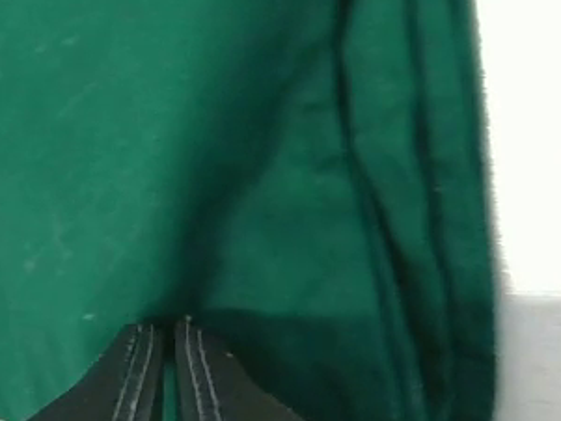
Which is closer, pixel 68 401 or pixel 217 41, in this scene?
pixel 68 401

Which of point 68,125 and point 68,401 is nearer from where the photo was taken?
point 68,401

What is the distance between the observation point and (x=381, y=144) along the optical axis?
0.14 meters

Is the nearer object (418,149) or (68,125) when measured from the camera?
(418,149)

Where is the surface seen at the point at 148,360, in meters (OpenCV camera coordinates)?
(-0.023, 0.026, 0.124)

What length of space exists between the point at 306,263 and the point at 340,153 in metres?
0.02

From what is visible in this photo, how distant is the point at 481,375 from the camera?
135mm

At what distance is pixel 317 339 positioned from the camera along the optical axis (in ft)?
0.48

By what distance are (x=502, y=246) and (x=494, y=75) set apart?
29mm

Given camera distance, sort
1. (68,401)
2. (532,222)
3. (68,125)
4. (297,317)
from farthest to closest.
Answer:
(68,125) → (297,317) → (532,222) → (68,401)

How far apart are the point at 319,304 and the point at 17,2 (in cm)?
10.2

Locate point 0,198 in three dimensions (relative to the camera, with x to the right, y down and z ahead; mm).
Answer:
(-75, -3, 189)

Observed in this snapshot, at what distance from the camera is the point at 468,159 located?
0.13m

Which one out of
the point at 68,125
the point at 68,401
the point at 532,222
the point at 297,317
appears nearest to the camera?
the point at 68,401

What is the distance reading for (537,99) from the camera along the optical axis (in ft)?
0.41

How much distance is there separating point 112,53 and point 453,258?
82mm

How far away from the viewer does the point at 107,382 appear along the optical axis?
0.338 ft

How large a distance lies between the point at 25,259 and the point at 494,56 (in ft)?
0.41

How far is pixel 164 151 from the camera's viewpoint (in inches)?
5.87

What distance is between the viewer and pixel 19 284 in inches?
7.58

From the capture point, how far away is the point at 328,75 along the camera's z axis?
138 mm

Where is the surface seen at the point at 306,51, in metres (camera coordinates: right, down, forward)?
(0.004, -0.029, 0.138)

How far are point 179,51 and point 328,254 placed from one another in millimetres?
49
